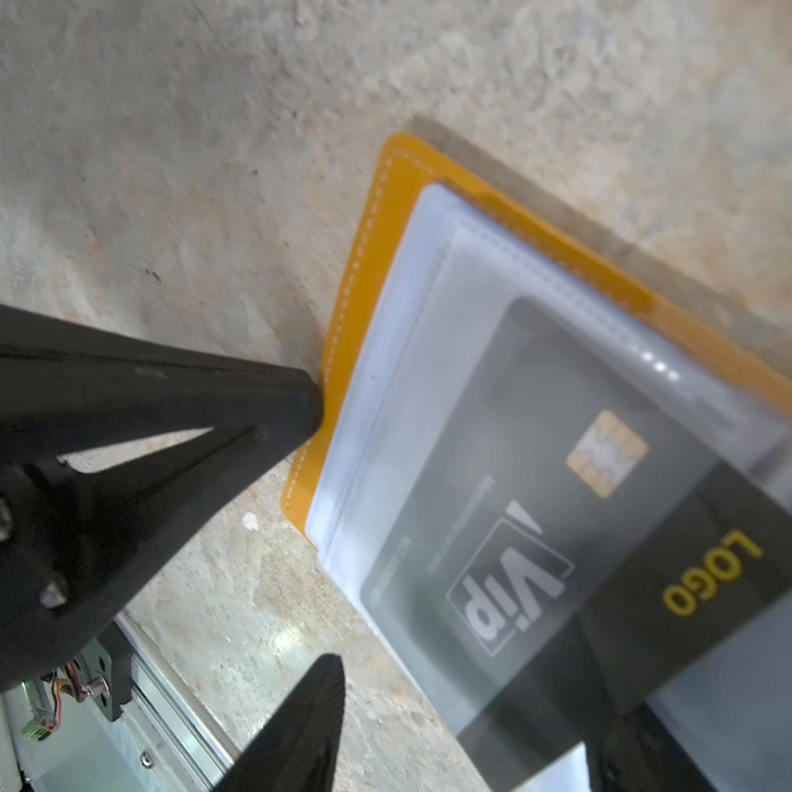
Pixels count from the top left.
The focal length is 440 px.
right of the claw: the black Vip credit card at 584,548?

Yes.

